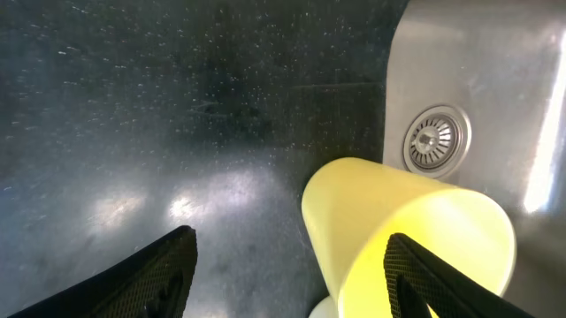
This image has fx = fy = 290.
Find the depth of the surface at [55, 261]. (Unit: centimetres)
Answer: approximately 14.9 centimetres
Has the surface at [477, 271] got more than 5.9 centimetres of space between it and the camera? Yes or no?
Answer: yes
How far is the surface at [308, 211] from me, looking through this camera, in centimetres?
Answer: approximately 16.0 centimetres
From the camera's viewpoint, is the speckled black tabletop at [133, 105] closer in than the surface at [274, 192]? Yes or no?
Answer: yes
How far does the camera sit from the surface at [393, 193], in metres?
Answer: approximately 0.109 metres
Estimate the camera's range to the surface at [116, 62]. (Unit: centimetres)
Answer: approximately 13.5 centimetres
